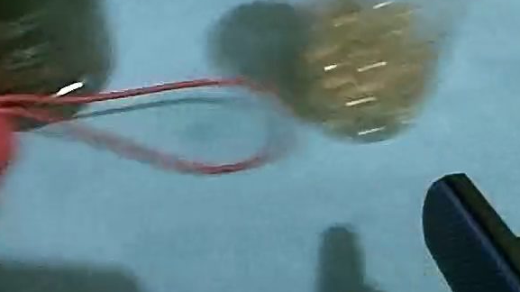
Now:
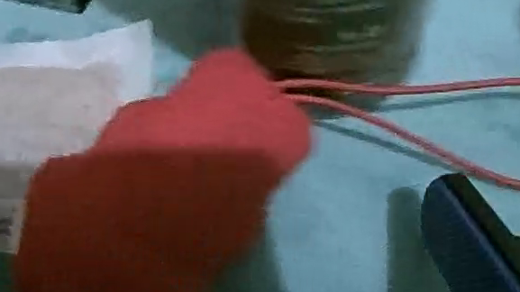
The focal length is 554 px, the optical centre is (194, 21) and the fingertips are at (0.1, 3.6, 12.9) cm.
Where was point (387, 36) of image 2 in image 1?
[47, 55]
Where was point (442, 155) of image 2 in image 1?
[125, 150]
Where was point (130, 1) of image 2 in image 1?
out of view
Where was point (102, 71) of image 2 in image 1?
out of view
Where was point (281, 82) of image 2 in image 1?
out of view
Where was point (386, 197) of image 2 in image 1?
[84, 186]
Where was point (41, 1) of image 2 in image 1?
out of view
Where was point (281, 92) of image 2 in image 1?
out of view
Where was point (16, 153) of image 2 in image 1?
out of view
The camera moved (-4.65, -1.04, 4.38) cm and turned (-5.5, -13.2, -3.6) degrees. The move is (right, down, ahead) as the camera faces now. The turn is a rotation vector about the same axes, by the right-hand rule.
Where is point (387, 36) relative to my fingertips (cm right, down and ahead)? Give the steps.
Same point in image 1: (47, 55)
Lens distortion: small
Without the rotation = (47, 55) rotated by (5.5, 13.2, 3.6) degrees = (178, -4)
Disparity in x = 178 - 387 = -209 px
Pixels from centre = 178 - 194 = -16 px
Depth = (focal length * move right - pixels from centre * move ahead) / disparity = (554 * (-4.65) - (-16) * 4.38) / (-209) = (-2576.1 - (-70.08)) / (-209) = -2506.02 / (-209) = 12.0 cm
Right of the camera ~ 4.4 cm
Down from the camera ~ 0.3 cm
Offset = (right, down, depth) - fingertips = (4.4, 0.3, 12.0) - (0.1, 3.6, 12.9) = (4.3, -3.3, -0.9) cm
Would closing now pinch that exact spot? no
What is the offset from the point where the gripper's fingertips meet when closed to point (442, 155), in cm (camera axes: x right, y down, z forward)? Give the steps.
Same point in image 1: (125, 150)
Lens distortion: too large to triangulate
Depth by eye ~ 12.4 cm
Right of the camera ~ 6.1 cm
Down from the camera ~ 3.3 cm
Offset = (right, down, depth) - fingertips = (6.1, 3.3, 12.4) - (0.1, 3.6, 12.9) = (6.0, -0.3, -0.5) cm
Would closing now pinch that exact spot? no
